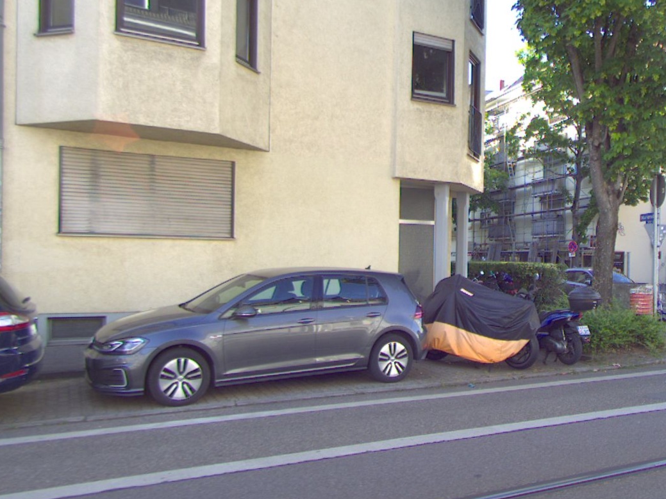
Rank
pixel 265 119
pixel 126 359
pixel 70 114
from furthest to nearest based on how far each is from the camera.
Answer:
pixel 265 119
pixel 70 114
pixel 126 359

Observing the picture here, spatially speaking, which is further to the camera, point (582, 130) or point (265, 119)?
point (265, 119)

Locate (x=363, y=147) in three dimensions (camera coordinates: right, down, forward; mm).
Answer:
(599, -1864, 12087)

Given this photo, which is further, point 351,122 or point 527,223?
point 527,223

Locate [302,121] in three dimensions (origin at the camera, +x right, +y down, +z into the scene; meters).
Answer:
(-0.51, -2.22, 11.72)

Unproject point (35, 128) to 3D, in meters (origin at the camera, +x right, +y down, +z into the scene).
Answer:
(-4.28, -1.70, 10.31)

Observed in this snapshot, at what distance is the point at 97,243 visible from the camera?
10.6 meters

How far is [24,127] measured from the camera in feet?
33.7

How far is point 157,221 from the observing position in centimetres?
1092

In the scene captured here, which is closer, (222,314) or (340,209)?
(222,314)

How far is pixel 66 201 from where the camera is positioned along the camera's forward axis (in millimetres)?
10506

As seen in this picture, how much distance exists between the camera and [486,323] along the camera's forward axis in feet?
29.1

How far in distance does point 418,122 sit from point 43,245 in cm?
661

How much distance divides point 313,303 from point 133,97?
13.6 feet

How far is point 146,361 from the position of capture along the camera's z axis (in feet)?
23.7

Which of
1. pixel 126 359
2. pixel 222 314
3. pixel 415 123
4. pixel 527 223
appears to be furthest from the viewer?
pixel 527 223

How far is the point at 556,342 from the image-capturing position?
30.3ft

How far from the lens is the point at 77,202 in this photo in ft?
34.6

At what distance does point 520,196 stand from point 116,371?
1681 inches

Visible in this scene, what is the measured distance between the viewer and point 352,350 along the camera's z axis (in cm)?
808

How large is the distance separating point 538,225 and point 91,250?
36.3m

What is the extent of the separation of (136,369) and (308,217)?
5.24 m

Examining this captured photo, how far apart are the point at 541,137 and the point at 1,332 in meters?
33.3
